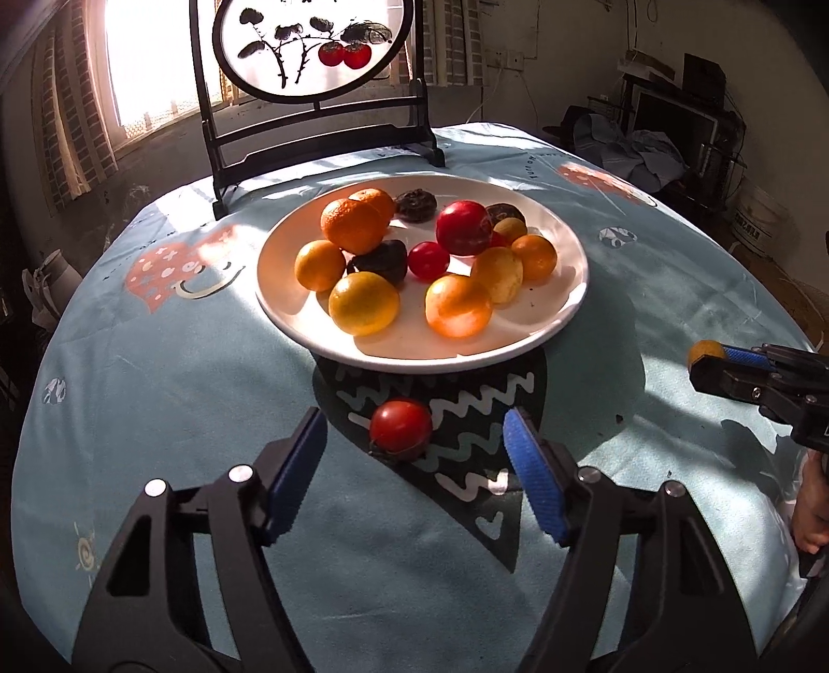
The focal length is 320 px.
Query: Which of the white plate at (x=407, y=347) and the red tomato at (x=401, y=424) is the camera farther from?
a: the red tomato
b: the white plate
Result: b
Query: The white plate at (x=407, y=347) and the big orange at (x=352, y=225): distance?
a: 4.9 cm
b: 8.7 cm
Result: b
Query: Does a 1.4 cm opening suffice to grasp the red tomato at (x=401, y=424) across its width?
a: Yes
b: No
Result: b
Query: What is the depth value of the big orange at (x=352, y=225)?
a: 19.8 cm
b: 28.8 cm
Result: a
